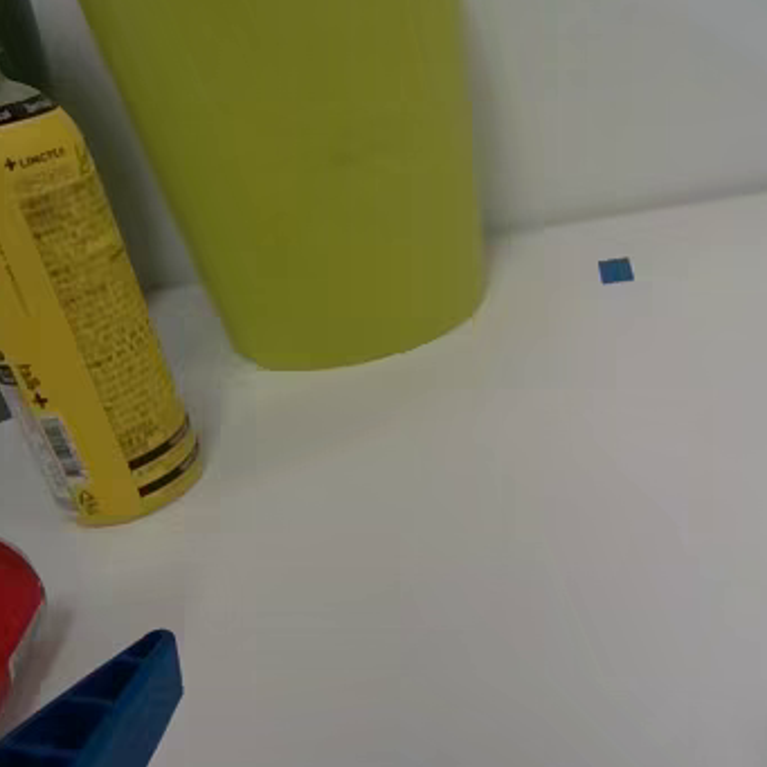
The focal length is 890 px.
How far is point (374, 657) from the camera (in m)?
0.28
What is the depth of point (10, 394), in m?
0.34
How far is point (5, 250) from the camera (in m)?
0.31
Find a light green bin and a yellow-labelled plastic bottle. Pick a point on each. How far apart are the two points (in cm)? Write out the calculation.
Light green bin: pixel (304, 86), depth ~ 39.6 cm
Yellow-labelled plastic bottle: pixel (52, 291), depth ~ 32.2 cm
Offset across the image ~ 12.6 cm
Depth offset = 39.6 - 32.2 = 7.4 cm
Distance = sqrt(offset across the image**2 + depth offset**2) = sqrt(12.6**2 + 7.4**2) = 14.6 cm
